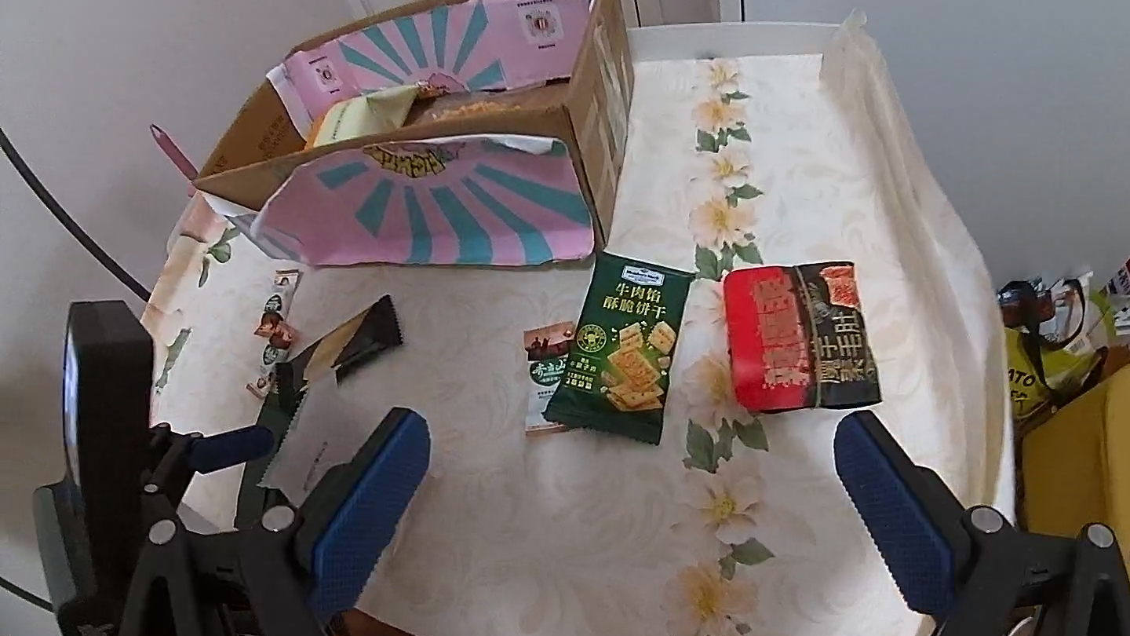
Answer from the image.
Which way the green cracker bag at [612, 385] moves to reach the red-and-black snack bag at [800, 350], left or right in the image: right.
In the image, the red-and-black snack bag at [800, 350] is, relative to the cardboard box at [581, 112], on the right.
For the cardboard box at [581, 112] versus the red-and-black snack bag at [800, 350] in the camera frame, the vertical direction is up.
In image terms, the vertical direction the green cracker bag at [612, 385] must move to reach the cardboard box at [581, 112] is up.
